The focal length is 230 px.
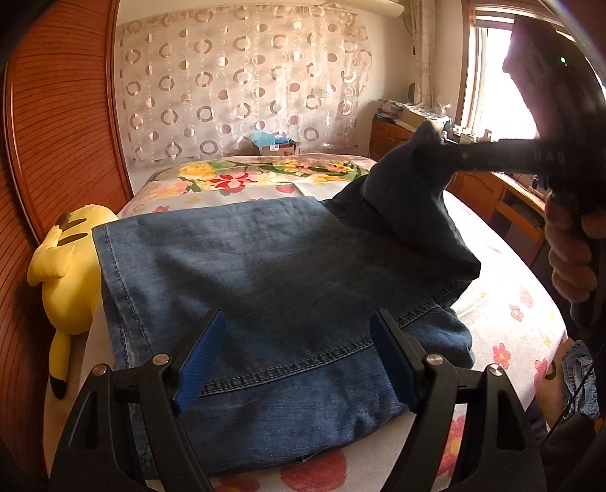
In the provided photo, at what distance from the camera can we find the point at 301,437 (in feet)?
0.344

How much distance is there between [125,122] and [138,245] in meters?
2.145

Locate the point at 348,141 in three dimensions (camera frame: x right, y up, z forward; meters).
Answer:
(0.489, 1.075, 2.024)

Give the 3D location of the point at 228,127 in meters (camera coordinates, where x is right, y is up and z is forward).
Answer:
(-0.588, 1.074, 1.717)

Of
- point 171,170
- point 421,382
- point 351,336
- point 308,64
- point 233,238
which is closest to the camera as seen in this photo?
point 421,382

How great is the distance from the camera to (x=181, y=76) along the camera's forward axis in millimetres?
1309

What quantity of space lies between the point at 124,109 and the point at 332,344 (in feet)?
7.554

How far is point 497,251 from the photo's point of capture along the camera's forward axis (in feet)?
1.008

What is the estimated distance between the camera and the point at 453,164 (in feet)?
0.373

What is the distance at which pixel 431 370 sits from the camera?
0.203 feet

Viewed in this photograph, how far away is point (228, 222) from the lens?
214mm

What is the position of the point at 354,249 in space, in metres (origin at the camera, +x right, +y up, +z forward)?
(0.057, 0.005, 0.233)

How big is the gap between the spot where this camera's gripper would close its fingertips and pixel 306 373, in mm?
46

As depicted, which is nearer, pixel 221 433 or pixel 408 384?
pixel 408 384

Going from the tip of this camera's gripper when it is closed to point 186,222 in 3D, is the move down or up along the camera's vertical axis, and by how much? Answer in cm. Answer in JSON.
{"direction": "up", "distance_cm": 6.3}

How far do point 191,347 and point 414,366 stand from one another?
0.262ft

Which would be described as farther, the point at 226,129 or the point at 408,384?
the point at 226,129

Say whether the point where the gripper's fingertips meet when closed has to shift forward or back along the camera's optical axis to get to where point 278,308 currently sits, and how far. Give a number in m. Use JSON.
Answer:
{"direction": "forward", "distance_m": 0.048}

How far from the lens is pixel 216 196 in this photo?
0.380m

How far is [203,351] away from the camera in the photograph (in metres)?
0.081

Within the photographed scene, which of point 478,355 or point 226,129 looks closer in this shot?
point 478,355

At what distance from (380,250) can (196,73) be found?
2030 millimetres

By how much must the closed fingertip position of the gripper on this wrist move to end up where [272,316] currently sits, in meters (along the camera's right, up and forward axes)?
(-0.019, -0.012, 0.042)

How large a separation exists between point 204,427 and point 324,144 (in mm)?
2216

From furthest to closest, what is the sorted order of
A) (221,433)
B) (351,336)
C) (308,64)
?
1. (308,64)
2. (351,336)
3. (221,433)

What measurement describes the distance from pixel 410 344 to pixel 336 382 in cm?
8.1

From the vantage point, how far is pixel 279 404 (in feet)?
0.397
